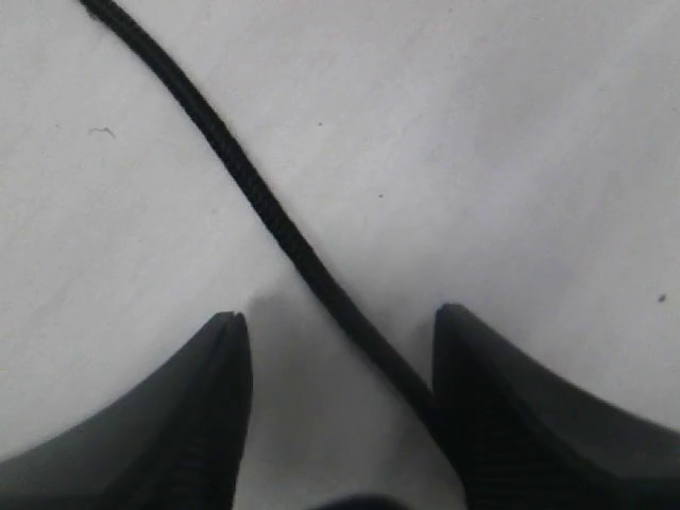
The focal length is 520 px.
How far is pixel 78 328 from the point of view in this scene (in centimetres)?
13.4

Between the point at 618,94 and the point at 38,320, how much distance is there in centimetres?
15.8

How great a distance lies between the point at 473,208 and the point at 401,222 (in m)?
0.018

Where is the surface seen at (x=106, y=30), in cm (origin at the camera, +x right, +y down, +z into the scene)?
(-6.2, -5.4, 14.2)

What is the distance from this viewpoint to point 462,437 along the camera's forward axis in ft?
0.332

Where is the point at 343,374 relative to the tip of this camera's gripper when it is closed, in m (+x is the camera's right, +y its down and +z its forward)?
(0.000, 0.004, 0.010)

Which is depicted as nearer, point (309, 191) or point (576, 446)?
point (576, 446)

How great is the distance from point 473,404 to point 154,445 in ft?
0.180

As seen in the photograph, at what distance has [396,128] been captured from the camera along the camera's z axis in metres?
0.135

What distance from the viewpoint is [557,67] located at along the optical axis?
13.4cm

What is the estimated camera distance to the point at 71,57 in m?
0.142

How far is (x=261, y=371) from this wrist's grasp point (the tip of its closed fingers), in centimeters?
2.4

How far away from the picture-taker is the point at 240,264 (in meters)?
0.133

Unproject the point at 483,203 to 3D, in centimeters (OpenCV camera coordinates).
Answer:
(3.7, -0.7, 13.2)

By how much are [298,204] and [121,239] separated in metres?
0.046

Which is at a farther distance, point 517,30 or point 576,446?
point 517,30

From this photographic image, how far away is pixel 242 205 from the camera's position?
5.32 inches

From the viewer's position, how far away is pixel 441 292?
13.0 centimetres

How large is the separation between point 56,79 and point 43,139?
0.055ft

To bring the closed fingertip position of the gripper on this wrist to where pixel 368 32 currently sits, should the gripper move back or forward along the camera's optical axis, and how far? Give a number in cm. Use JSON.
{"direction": "forward", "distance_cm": 1.8}

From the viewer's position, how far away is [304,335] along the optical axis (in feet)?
0.430

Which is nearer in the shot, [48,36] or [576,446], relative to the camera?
[576,446]

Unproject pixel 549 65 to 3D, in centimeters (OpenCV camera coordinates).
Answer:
(5.4, -4.2, 13.4)

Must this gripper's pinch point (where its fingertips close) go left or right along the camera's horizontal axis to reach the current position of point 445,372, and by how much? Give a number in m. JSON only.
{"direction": "right", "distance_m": 0.021}

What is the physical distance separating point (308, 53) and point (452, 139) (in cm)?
4.4
